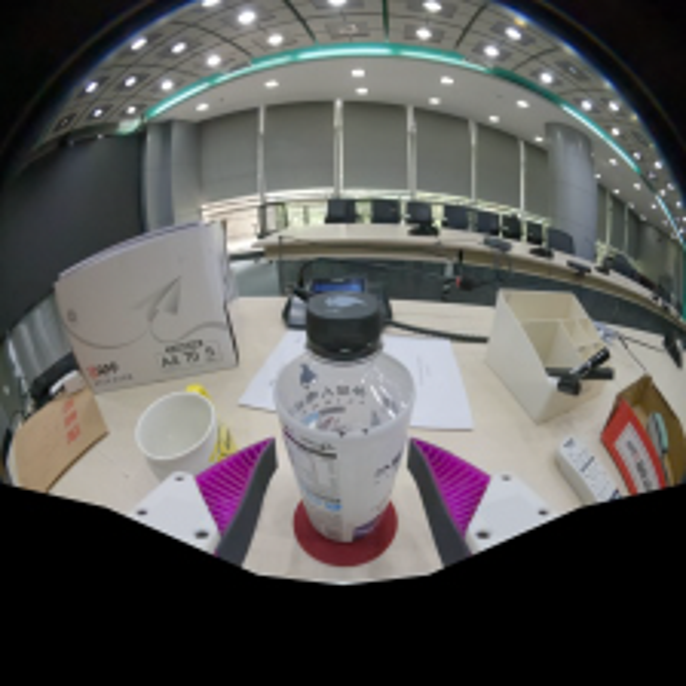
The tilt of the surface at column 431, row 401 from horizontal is 1°.
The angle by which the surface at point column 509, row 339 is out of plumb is 0°.
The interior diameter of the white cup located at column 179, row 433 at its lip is 3 inches.
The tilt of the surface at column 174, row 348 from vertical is 2°.
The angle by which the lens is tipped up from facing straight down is 59°.
